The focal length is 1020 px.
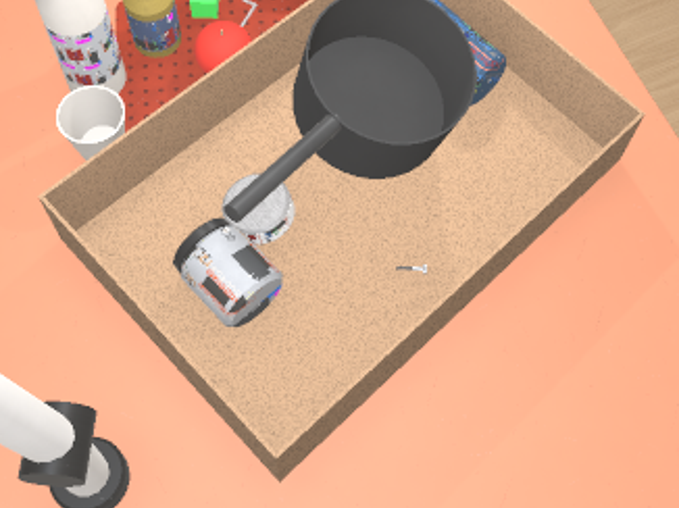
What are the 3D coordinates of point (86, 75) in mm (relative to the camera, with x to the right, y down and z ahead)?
(-318, -224, 1293)

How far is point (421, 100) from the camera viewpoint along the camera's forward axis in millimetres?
1264

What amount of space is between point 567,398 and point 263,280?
0.38 meters

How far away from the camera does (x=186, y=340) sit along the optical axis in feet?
4.02

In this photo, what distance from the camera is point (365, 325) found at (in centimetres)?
123.6

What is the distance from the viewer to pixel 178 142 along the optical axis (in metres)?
1.30

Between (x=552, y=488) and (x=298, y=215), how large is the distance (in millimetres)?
443

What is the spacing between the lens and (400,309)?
4.085 ft

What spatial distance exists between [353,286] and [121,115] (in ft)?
1.17

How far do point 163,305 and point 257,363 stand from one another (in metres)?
0.13

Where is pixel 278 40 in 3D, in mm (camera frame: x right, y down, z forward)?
(-79, -271, 1289)

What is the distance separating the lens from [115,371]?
1212mm

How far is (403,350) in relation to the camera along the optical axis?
3.778 feet

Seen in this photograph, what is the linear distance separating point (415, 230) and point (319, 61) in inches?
9.53

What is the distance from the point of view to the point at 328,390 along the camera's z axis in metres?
1.21

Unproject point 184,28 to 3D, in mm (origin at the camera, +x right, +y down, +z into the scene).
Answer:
(-214, -311, 1401)

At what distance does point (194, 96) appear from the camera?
1.24 metres
